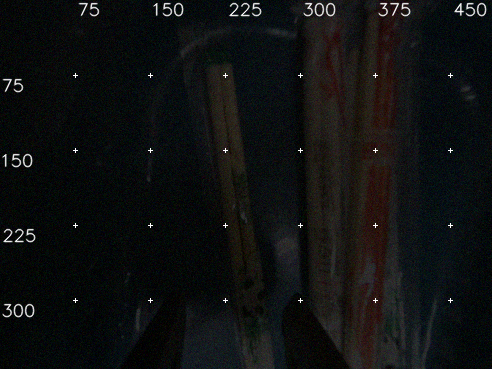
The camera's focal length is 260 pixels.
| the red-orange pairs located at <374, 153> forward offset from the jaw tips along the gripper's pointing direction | 20mm. |
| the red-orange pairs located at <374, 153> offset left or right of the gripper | Right by 50mm. |
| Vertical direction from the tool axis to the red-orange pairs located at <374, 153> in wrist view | Up. |
